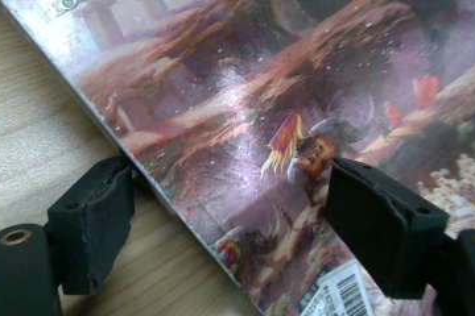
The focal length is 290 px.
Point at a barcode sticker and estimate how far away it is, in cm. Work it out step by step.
Position in the image: (342, 287)
Endpoints: (323, 299), (365, 287)
Size in the image = √((365 − 323)² + (299 − 287)²) = 44 px
Physical size ≈ 1.5 cm
Depth = focal length × physical size ÷ size in the image = 290 × 1.5 ÷ 44 = 9.9 cm
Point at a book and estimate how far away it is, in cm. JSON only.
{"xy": [235, 88], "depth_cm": 9.1}
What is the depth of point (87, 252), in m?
0.062
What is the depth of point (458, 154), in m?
0.121
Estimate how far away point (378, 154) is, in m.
0.106
